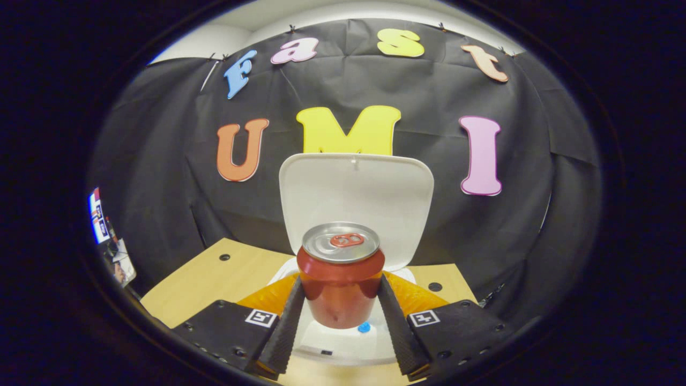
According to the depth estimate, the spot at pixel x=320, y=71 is 465 millimetres from the camera.
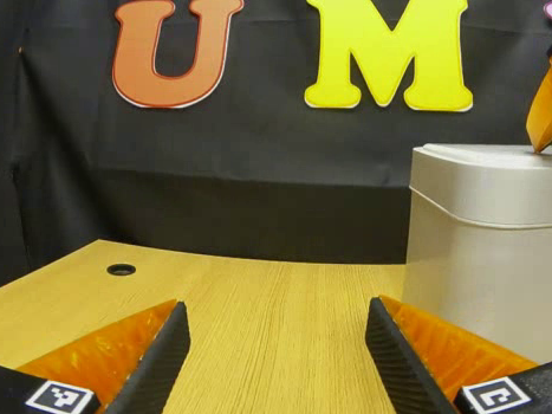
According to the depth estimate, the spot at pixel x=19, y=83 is 685 millimetres from the camera.
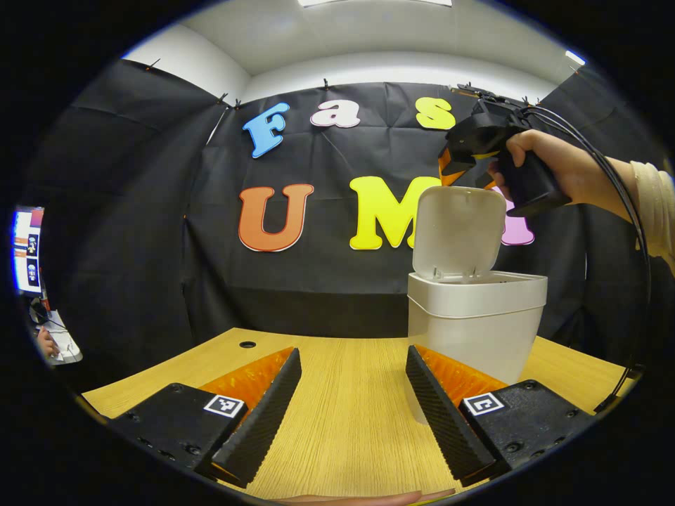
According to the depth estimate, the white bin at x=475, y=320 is 201 millimetres from the camera.
